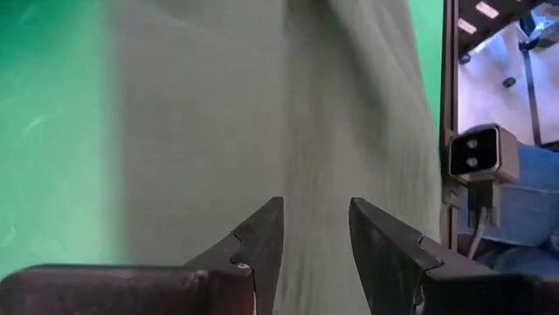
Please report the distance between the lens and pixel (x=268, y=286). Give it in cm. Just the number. 7.9
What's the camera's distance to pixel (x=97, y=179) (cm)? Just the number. 16.8
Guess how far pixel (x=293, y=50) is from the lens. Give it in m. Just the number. 0.246
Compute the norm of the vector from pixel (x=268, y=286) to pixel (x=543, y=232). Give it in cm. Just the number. 66.0
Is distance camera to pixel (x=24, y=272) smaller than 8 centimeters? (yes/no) yes
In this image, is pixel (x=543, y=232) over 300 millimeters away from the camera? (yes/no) yes
